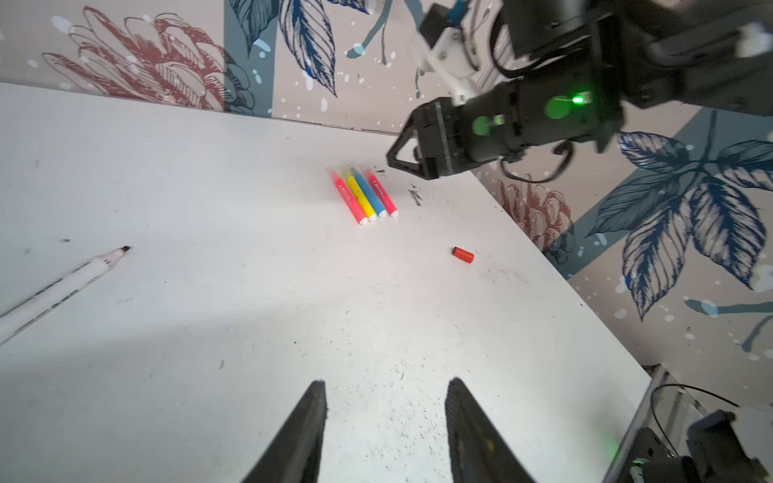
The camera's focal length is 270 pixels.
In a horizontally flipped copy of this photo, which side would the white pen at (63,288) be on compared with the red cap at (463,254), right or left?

right

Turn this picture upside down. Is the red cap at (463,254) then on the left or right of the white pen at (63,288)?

left

